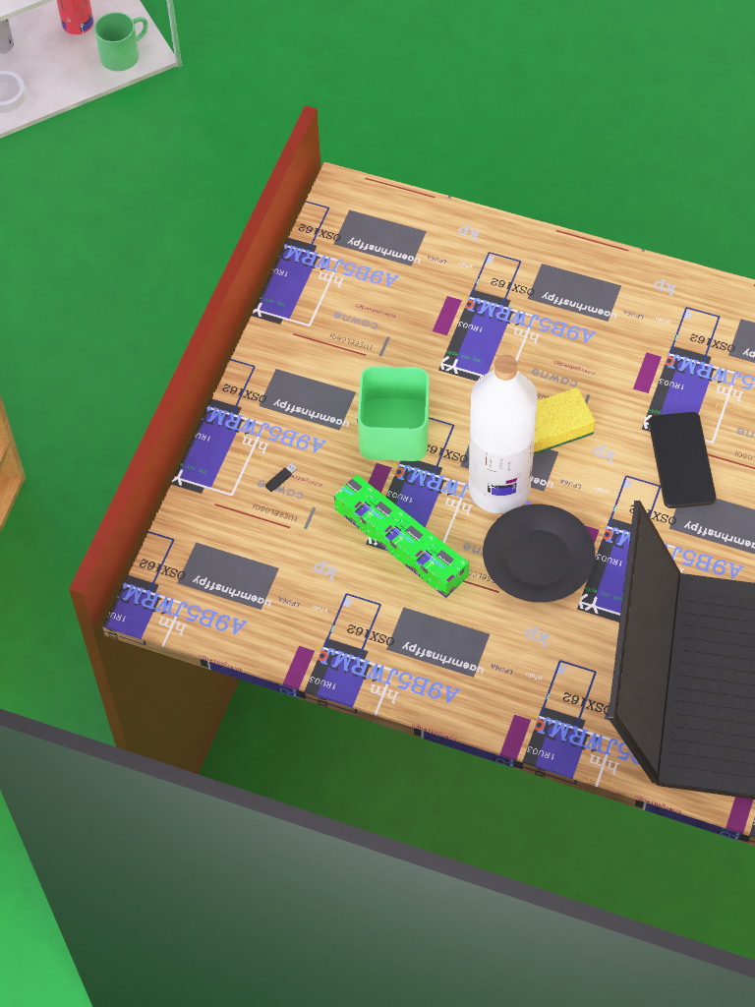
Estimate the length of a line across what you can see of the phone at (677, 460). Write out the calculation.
Actual size ≈ 7.3 cm
Opposite edges: (657, 464), (707, 455)
Size in the image = sqrt((707 - 657)^2 + (464 - 455)^2) = 51 px
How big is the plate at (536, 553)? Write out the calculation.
Actual size ≈ 15.5 cm
Opposite edges: (483, 553), (595, 553)
Size in the image = 595 - 483 = 112 px
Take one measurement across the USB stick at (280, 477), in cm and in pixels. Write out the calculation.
Actual size ≈ 5.1 cm
Opposite edges: (268, 488), (294, 466)
Size in the image = sqrt((294 - 268)^2 + (488 - 466)^2) = 34 px
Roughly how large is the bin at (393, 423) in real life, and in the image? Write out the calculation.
Actual size ≈ 13.2 cm
Opposite edges: (392, 459), (395, 367)
Size in the image = sqrt((395 - 392)^2 + (459 - 367)^2) = 92 px
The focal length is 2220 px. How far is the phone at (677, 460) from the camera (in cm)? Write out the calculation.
Depth = focal length * actual size / size in the image = 2220 * 7.3 / 51 = 317.8 cm
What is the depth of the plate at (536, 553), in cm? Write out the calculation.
Depth = focal length * actual size / size in the image = 2220 * 15.5 / 112 = 307.2 cm
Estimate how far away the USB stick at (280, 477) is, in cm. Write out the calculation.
Depth = focal length * actual size / size in the image = 2220 * 5.1 / 34 = 333.0 cm
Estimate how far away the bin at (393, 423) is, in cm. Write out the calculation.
Depth = focal length * actual size / size in the image = 2220 * 13.2 / 92 = 318.5 cm
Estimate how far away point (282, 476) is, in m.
3.159
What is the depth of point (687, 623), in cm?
302.2
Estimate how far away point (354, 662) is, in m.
3.017
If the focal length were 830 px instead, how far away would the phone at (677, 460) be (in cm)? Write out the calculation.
Depth = focal length * actual size / size in the image = 830 * 7.3 / 51 = 118.8 cm
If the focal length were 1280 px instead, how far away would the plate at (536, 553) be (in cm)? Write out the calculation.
Depth = focal length * actual size / size in the image = 1280 * 15.5 / 112 = 177.1 cm
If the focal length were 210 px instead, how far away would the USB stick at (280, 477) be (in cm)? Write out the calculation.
Depth = focal length * actual size / size in the image = 210 * 5.1 / 34 = 31.5 cm
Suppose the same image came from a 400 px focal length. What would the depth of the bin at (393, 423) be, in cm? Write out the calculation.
Depth = focal length * actual size / size in the image = 400 * 13.2 / 92 = 57.4 cm
